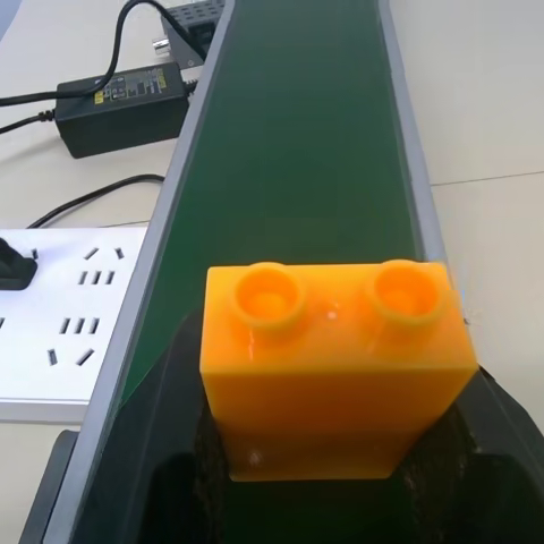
Looking at this image, is the block at (334,362) narrow enough for a gripper whose fingers open to 7 centimetres? Answer: Yes.
To bring the black adapter at (124,95) to the block at (334,362), is the motion to the right or to the left in the image? Answer: Right.
On the screen, to get to the black adapter at (124,95), which vertical direction does the white power strip at (5,322) need to take? Answer: Up.
The white power strip at (5,322) doesn't move. Which way, right or left, does the black adapter at (124,95) need to travel in the image to reach it? Answer: Left.
compared to the white power strip at (5,322), is the black adapter at (124,95) closer to or farther from the camera? Answer: Farther.
The block at (334,362) stays put; to reach it, must the white power strip at (5,322) move farther from the camera or closer to it? Answer: Closer.
In screen terms, is the black adapter at (124,95) up or down from the block at (334,362)? Answer: Up.
